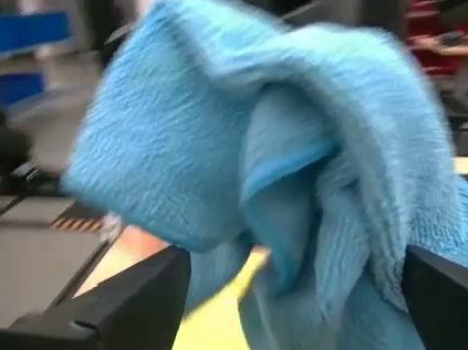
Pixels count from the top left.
- Estimate the left/right move needed to align the gripper with the towel seen at (274,140).
- 0.008 m left
- what depth is the towel seen at (274,140) at
- Around 0.091 m
- How far above or below the gripper's pointing line is the towel seen at (274,140) in the wrist camera image?
- 0.037 m up
